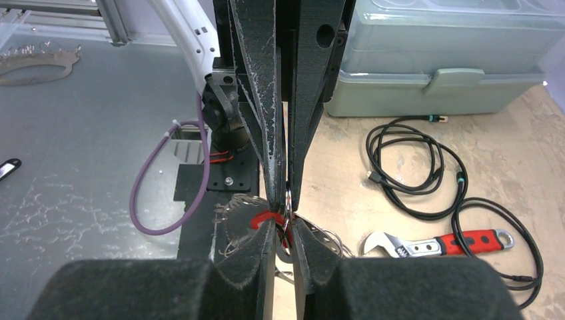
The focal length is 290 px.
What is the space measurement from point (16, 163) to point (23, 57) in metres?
0.253

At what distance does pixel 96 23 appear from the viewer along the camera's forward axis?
0.641 meters

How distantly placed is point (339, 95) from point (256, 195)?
0.227 meters

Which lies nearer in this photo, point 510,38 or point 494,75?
point 510,38

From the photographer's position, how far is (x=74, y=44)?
59.6 centimetres

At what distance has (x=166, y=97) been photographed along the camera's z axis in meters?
0.546

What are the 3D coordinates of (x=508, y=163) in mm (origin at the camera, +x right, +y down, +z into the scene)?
(435, 0, 564)

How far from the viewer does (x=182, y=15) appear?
0.378 m

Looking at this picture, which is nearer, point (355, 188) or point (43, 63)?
point (355, 188)

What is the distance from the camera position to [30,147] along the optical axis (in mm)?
457

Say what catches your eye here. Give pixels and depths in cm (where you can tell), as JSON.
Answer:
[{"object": "red tag", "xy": [264, 218]}, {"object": "red handle", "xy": [441, 243], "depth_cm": 44.0}, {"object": "keyring", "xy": [287, 203]}]

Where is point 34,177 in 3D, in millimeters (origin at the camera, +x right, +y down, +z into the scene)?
(-382, 20, 432)

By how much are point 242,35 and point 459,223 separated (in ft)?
1.539

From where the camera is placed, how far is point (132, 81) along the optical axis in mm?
560

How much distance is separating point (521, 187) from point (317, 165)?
0.388 metres

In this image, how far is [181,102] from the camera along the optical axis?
0.545m

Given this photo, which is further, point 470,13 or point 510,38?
point 510,38

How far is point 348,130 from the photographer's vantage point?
1.843 feet
